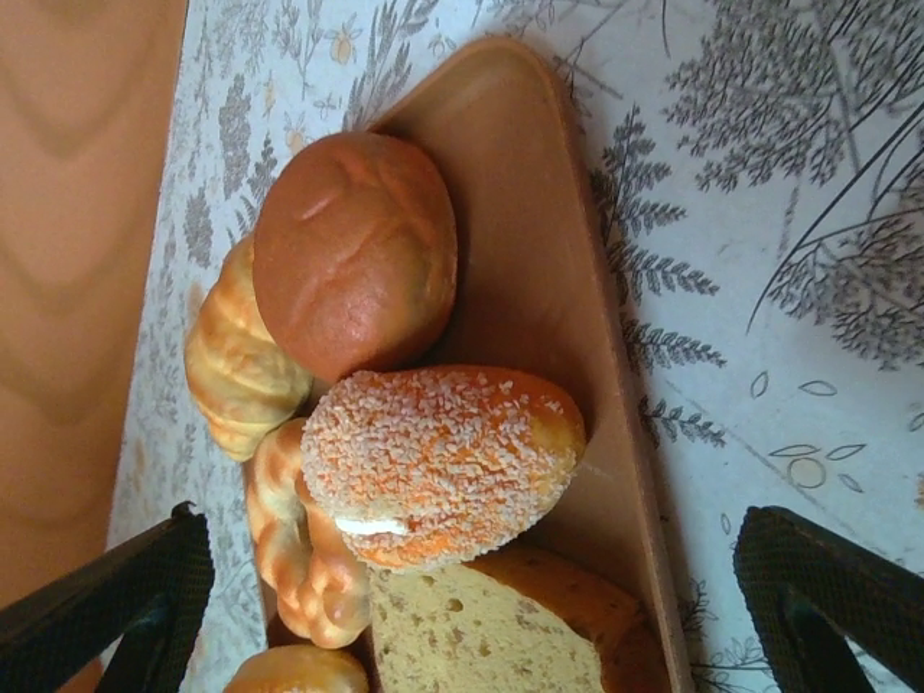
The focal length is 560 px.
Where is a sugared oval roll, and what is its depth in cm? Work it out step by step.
Position in the image: (433, 462)
Edges: (437, 368), (451, 563)
Size in pixels = sqrt((451 - 437)**2 + (563 - 368)**2) = 196 px
Actual size ~ 5.4 cm
Depth = focal length * actual size / size in pixels = 560 * 5.4 / 196 = 15.4 cm
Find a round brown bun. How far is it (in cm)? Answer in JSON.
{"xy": [354, 253], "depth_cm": 17.1}
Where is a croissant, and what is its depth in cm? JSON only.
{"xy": [231, 368], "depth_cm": 25.8}
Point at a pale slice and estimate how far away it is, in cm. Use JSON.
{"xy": [477, 628], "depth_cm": 16.9}
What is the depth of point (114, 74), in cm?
43.3
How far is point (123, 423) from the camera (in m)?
0.688
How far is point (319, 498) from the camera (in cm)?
17.6
